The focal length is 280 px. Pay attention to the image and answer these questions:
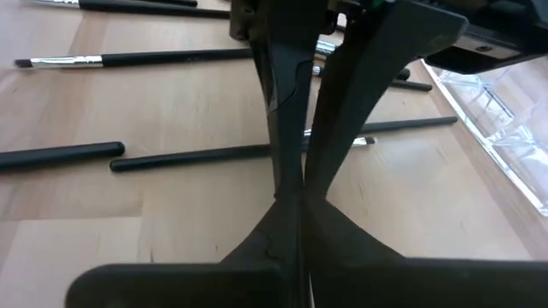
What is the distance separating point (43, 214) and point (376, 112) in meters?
0.19

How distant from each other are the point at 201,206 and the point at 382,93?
0.09 m

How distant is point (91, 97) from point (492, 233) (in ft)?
0.74

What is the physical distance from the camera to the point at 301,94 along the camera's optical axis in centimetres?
9.9

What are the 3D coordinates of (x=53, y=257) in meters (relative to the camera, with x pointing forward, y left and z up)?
(0.095, 0.076, -0.036)

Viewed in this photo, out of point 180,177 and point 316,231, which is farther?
point 180,177

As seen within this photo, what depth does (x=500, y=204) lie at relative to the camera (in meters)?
0.18

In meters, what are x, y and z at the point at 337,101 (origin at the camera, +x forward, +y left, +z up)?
(0.104, -0.023, 0.019)

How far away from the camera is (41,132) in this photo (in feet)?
0.39

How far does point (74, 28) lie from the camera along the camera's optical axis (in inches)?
6.37

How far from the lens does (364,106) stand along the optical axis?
10.2cm

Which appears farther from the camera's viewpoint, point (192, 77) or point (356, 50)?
point (192, 77)

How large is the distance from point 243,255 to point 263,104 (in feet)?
0.39

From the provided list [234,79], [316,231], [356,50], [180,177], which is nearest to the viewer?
[316,231]

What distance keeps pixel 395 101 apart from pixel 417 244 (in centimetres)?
11.1

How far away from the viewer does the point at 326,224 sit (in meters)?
0.08

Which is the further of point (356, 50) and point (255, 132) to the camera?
point (255, 132)

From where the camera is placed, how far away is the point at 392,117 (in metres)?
0.20

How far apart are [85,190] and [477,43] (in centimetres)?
16.7

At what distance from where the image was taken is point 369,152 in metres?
0.17

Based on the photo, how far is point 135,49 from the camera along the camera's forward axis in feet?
0.54

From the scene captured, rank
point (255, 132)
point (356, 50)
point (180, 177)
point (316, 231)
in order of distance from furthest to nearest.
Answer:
point (255, 132) > point (180, 177) > point (356, 50) > point (316, 231)

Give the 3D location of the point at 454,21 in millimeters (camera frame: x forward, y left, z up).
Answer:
(89, -57, 42)
